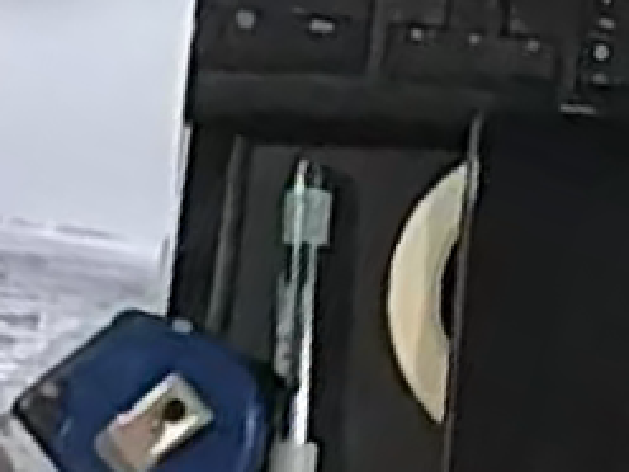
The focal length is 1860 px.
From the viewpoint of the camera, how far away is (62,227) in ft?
2.015

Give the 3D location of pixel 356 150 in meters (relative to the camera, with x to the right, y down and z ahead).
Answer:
(0.014, -0.028, 0.613)

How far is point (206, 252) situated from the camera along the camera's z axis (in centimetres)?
62.1

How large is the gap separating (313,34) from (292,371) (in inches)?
4.38

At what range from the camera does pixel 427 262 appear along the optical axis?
598 millimetres

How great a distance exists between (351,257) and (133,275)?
2.78 inches

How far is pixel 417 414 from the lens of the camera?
59.8 centimetres

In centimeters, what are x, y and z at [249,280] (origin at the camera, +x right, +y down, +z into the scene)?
(-2.1, 1.5, 61.6)

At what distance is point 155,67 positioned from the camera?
61.5 centimetres

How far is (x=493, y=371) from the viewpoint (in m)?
0.585

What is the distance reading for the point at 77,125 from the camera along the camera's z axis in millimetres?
616

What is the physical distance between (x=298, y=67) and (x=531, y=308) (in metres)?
0.111

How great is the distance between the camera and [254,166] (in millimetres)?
620

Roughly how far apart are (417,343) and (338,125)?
7.8 cm

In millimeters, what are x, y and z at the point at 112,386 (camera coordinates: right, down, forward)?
(-62, 47, 582)

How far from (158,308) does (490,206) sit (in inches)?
4.43

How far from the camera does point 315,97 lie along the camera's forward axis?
613 mm
